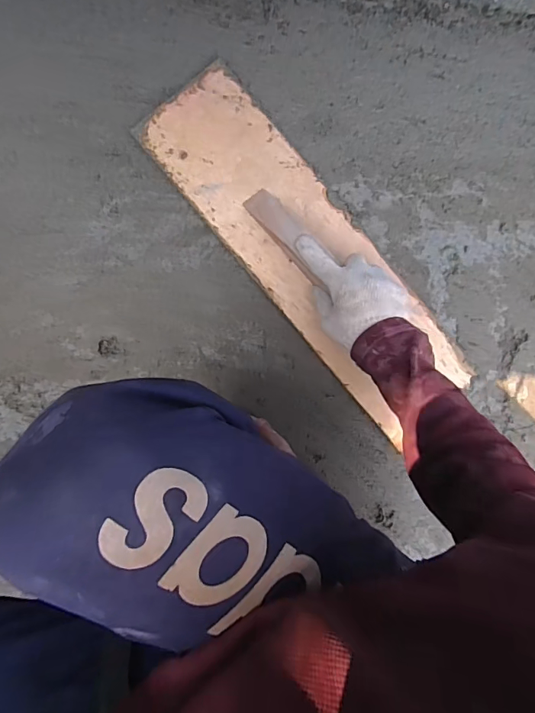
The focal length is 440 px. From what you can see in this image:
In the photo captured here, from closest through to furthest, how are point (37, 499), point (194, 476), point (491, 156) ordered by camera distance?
point (37, 499)
point (194, 476)
point (491, 156)

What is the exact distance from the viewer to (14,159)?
58.6 centimetres

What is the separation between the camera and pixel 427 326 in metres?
0.59

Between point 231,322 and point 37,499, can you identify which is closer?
point 37,499

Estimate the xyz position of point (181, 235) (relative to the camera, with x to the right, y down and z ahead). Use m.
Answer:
(-0.117, -0.169, 0.594)

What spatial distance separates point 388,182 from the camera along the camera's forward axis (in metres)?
0.59

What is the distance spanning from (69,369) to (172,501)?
44.5 centimetres

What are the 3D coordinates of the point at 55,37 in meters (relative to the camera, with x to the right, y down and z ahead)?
(-0.285, -0.433, 0.574)

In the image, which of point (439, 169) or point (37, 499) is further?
point (439, 169)

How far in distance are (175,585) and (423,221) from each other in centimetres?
53.8

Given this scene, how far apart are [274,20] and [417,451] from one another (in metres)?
0.57

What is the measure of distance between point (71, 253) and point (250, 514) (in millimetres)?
477

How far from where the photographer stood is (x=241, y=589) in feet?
0.87

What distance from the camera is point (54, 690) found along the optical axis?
0.38 metres

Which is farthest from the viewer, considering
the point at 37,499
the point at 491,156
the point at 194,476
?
the point at 491,156

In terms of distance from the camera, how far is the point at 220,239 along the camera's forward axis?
23.06 inches

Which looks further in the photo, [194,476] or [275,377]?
[275,377]

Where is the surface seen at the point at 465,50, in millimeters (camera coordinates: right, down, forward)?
(266, -414, 561)

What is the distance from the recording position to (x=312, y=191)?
578 mm

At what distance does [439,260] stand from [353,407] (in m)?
0.23

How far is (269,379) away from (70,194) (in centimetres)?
37.0

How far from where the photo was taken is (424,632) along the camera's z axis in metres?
0.19

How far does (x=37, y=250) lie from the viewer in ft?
1.94
